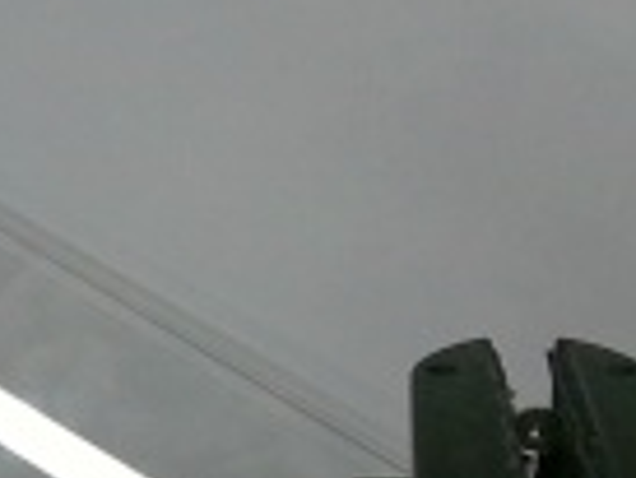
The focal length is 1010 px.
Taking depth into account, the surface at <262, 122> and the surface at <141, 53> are 1.1 inches apart.
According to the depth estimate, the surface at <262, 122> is 7.7 inches from the camera.
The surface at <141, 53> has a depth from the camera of 8.1 inches.
